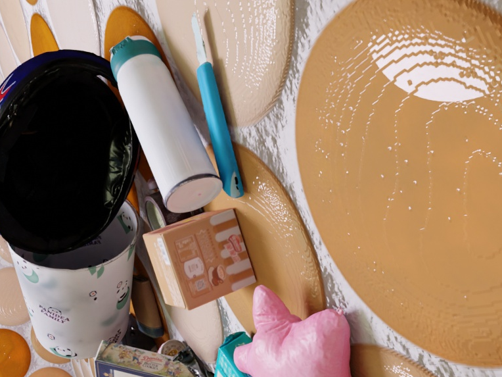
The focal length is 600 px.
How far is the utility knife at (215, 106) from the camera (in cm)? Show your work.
Opposite edges: (191, 22), (235, 197)
Physical size parallel to the image plane ≈ 19.0 cm
Apparent size = √((235 - 191)² + (197 - 22)²) = 180 px
Depth = focal length · physical size / apparent size = 600 · 19.0 / 180 = 63.3 cm
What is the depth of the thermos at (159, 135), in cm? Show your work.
Opposite edges: (121, 40), (200, 208)
Physical size parallel to the image plane ≈ 21.5 cm
Apparent size = √((200 - 121)² + (208 - 40)²) = 186 px
Depth = focal length · physical size / apparent size = 600 · 21.5 / 186 = 69.4 cm
